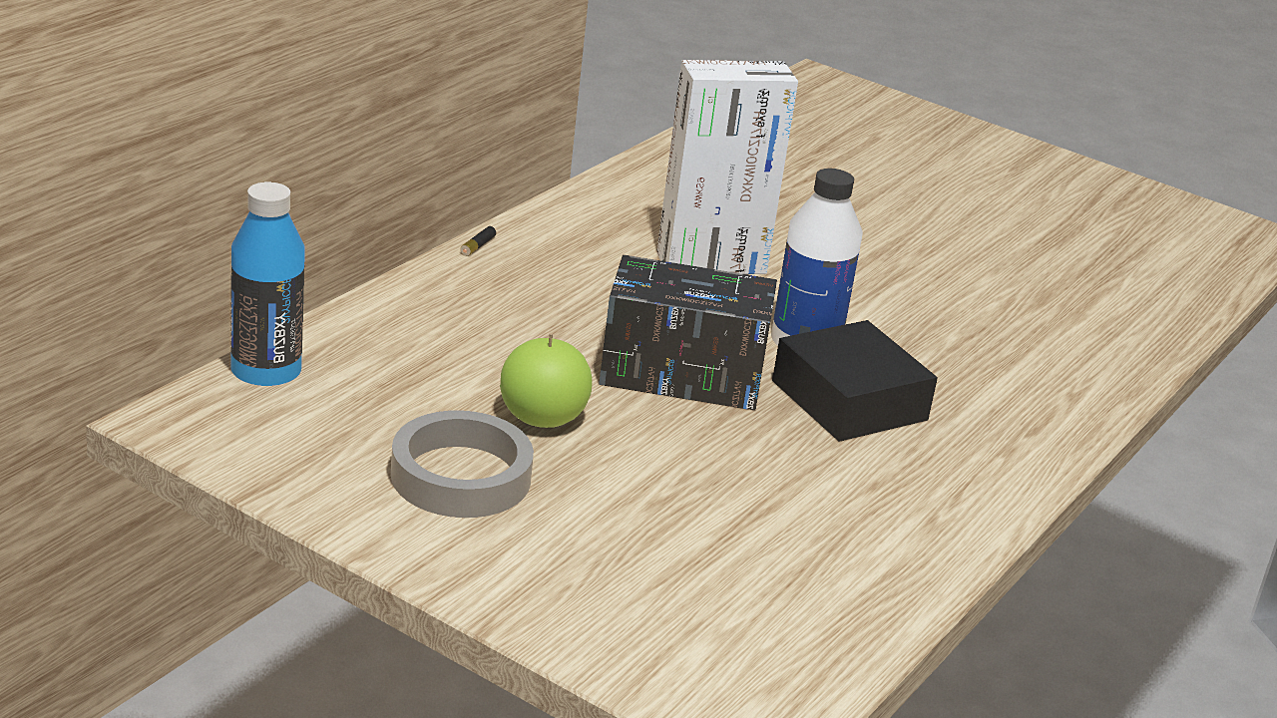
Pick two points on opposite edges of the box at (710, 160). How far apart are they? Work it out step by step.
Actual span ≈ 9.6 cm
Opposite edges: (670, 155), (782, 170)
Span in pixels = sqrt((782 - 670)^2 + (170 - 155)^2) = 113 px
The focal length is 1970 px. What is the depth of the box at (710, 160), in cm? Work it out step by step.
Depth = focal length * actual span / span in pixels = 1970 * 9.6 / 113 = 167.4 cm
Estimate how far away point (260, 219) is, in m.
1.40
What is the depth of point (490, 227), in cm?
169.5
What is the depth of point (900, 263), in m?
1.75
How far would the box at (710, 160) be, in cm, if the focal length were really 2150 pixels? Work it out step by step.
Depth = focal length * actual span / span in pixels = 2150 * 9.6 / 113 = 182.7 cm
